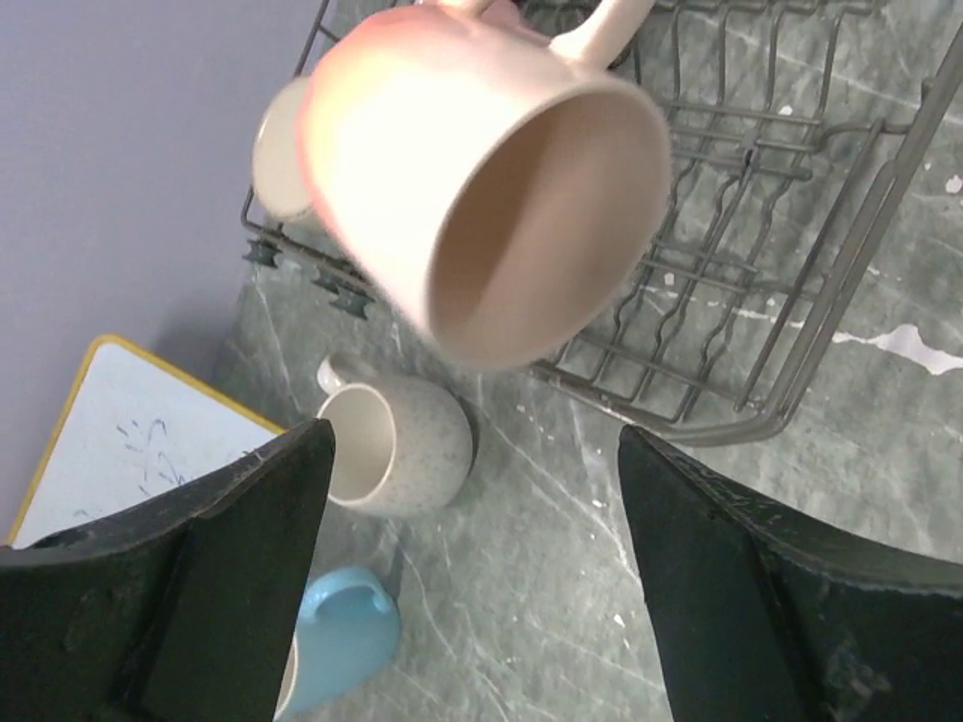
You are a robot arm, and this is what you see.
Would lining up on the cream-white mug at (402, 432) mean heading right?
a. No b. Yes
a
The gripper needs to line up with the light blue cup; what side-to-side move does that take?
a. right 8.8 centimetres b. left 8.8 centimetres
b
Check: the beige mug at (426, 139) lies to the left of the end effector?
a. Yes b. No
a
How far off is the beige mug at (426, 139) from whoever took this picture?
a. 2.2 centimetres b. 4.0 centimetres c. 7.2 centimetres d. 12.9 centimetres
d
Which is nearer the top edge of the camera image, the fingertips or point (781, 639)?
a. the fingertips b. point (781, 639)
a
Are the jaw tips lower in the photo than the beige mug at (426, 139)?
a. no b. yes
b
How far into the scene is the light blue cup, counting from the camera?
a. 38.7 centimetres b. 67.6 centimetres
a
